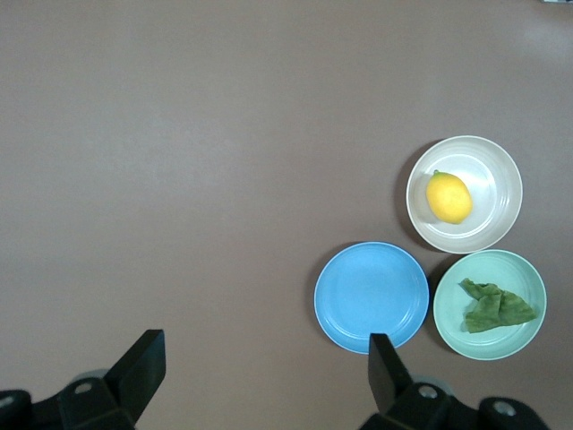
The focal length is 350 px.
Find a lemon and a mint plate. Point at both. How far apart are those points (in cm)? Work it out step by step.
Lemon: pixel (448, 198), depth: about 54.6 cm
Mint plate: pixel (528, 279), depth: about 59.2 cm
Difference in the image plane: about 21.1 cm
Depth difference = 59.2 - 54.6 = 4.6 cm
Total distance = sqrt(difference in the image plane^2 + depth difference^2) = sqrt(21.1^2 + 4.6^2) = 21.6 cm
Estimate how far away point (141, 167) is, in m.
0.59
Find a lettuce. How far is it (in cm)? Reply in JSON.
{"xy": [494, 307], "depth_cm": 58.9}
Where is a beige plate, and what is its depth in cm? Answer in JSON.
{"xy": [497, 184], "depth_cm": 58.5}
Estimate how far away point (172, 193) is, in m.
0.59
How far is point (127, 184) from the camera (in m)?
0.59
